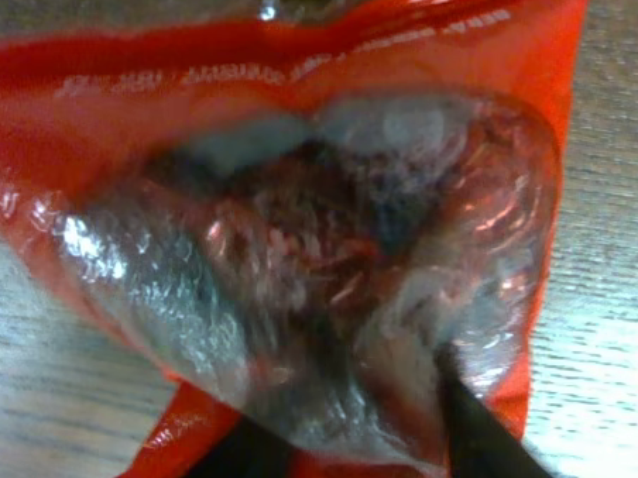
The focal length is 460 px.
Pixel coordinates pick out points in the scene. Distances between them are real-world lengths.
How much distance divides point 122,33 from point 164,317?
5.9cm

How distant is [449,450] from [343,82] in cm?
7.0

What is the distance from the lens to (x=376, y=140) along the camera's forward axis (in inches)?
3.38

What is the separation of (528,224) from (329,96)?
0.155 feet

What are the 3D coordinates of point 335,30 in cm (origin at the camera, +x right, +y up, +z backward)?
(0.3, 4.0, -8.8)

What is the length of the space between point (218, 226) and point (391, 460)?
54 mm

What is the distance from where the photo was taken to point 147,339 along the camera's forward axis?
0.098 m

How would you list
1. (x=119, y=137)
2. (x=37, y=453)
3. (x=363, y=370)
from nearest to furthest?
1. (x=363, y=370)
2. (x=119, y=137)
3. (x=37, y=453)

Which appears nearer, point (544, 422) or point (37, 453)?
point (544, 422)

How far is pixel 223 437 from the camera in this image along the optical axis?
2.74 inches

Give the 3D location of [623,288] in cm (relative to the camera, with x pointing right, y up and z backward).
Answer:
(7.0, -1.1, -9.9)

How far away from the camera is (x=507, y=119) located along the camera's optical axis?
84mm

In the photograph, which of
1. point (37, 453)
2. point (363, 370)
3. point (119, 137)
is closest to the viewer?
point (363, 370)

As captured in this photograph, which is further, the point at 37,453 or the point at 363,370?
the point at 37,453

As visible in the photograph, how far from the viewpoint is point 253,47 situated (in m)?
0.092

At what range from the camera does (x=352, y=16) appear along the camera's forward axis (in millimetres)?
87

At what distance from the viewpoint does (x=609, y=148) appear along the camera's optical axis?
0.090m

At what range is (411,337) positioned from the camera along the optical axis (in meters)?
0.082

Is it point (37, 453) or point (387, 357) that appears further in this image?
point (37, 453)

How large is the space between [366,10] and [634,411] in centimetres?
11.5

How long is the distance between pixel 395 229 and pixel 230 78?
0.045m

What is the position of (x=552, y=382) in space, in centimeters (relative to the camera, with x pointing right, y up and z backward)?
(5.9, -3.6, -11.0)

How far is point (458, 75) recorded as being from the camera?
0.084 meters
